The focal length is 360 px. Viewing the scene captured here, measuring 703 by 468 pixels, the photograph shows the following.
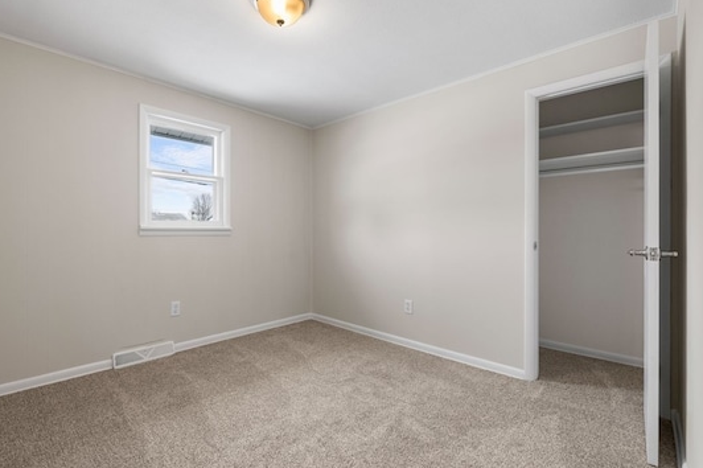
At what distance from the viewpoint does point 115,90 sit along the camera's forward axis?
2.77 metres

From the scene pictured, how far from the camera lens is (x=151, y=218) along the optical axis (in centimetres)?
306

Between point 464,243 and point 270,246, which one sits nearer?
point 464,243

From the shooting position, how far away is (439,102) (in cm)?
330

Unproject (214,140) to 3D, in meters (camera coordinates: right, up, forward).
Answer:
(-1.40, 0.95, 3.56)

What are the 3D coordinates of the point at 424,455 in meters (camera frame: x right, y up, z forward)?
(0.35, -1.07, 1.80)

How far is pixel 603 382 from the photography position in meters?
2.76

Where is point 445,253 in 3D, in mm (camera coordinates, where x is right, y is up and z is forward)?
(817, -167, 3269)

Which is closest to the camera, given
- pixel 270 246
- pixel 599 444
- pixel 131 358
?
pixel 599 444

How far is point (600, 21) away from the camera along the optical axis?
236 centimetres

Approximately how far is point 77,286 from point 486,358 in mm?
3237

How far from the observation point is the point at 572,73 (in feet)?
8.69

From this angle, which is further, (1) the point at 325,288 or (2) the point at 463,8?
(1) the point at 325,288

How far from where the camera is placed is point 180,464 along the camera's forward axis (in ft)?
5.40

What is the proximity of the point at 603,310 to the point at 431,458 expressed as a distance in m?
2.43

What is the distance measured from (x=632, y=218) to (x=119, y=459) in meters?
3.96

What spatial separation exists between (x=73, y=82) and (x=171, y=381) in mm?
2334

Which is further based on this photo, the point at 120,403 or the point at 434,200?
the point at 434,200

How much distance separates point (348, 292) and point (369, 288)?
1.02 feet

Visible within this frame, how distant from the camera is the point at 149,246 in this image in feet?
9.86

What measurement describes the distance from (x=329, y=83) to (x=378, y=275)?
191 centimetres

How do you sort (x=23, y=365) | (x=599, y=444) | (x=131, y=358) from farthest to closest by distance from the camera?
1. (x=131, y=358)
2. (x=23, y=365)
3. (x=599, y=444)

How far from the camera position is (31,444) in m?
1.73
